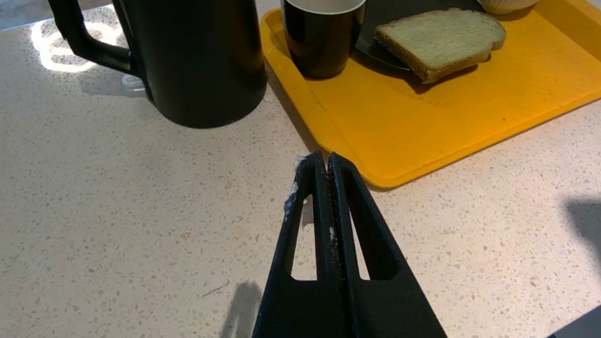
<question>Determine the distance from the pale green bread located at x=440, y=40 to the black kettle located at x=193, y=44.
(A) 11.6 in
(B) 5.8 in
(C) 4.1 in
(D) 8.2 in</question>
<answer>(A) 11.6 in</answer>
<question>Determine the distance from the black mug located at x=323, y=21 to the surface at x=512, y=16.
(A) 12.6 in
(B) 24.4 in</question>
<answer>(A) 12.6 in</answer>
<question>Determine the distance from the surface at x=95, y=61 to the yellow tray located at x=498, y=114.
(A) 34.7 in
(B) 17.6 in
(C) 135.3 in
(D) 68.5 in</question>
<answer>(B) 17.6 in</answer>
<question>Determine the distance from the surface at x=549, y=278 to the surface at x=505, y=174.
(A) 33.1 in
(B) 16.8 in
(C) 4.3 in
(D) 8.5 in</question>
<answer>(C) 4.3 in</answer>
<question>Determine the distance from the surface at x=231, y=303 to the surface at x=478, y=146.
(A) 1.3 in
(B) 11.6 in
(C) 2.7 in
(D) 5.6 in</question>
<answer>(B) 11.6 in</answer>
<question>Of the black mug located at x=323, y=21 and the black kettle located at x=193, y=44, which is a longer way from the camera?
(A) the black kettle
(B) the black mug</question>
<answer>(B) the black mug</answer>
